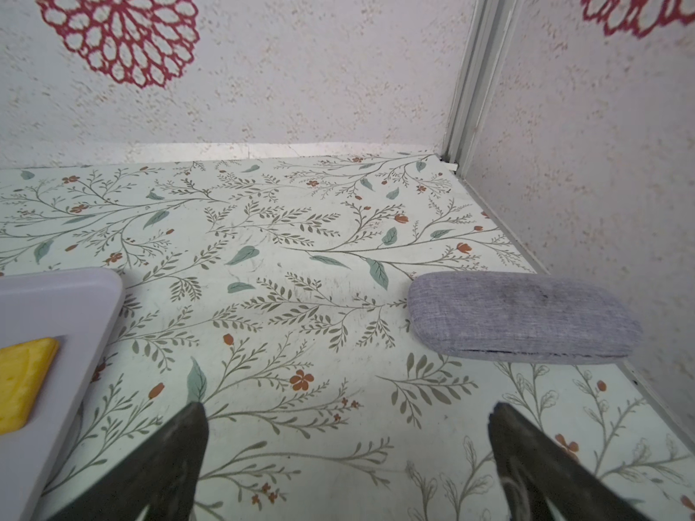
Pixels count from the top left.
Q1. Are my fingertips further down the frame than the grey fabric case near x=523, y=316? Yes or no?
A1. yes

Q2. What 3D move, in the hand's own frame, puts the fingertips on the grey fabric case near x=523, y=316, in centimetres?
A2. 11.5 to the right, 3.3 down, 9.6 forward

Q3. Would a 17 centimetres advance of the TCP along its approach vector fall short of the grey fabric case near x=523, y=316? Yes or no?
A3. no

